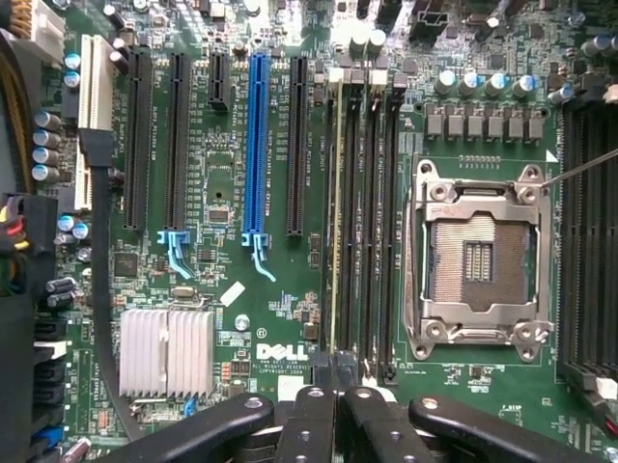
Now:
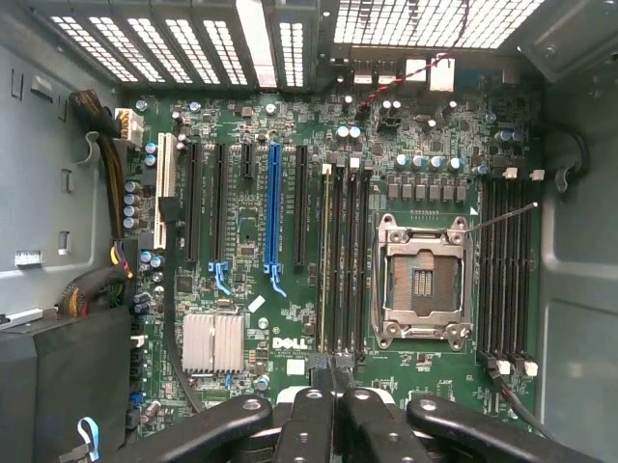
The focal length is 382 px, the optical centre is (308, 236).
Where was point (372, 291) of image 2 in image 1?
[403, 275]
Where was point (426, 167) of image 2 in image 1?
[481, 92]
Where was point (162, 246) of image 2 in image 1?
[88, 206]
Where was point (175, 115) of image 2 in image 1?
[109, 10]
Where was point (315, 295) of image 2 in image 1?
[319, 281]
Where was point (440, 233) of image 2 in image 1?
[504, 189]
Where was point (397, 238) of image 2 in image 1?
[441, 195]
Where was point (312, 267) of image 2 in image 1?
[315, 239]
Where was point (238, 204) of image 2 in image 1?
[204, 147]
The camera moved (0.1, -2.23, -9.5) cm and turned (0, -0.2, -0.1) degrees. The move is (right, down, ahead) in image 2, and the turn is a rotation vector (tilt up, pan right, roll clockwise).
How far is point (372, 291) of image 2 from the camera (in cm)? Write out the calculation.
Same point in image 1: (403, 275)
Lens distortion: small
With the camera's turn undone = (403, 275) rotated by (0, 0.2, 0.1) degrees = (404, 275)
Parallax in x = 404 - 372 = 32 px
Pixels from centre = 404 - 308 = 96 px
Depth = (focal length * move right - pixels from centre * move ahead) / parallax = (382 * 0.1 - 96 * (-9.5)) / 32 = (38.2 - (-912)) / 32 = 950.2 / 32 = 29.7 cm
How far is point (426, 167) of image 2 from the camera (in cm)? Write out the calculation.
Same point in image 1: (481, 92)
Lens distortion: small
With the camera's turn undone = (481, 92) rotated by (0, 0.2, 0.1) degrees = (483, 92)
Parallax in y = 92 - 167 = -75 px
Pixels from centre = 92 - 236 = -144 px
Depth = (focal length * move down - pixels from centre * move ahead) / parallax = (382 * (-2.23) - (-144) * (-9.5)) / (-75) = (-851.86 - 1368) / (-75) = -2219.86 / (-75) = 29.6 cm
